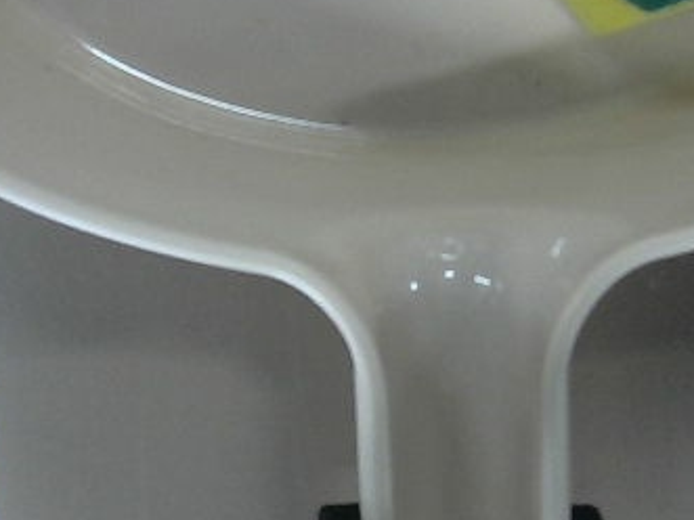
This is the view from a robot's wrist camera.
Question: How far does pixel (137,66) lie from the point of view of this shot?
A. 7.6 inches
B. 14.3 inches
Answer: A

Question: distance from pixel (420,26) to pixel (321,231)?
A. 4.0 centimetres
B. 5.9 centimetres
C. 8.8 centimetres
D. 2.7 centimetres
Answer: B

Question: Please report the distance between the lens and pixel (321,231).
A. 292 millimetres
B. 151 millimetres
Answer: B

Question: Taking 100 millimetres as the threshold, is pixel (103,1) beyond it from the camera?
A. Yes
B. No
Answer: A

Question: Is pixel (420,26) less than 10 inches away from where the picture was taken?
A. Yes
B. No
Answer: A

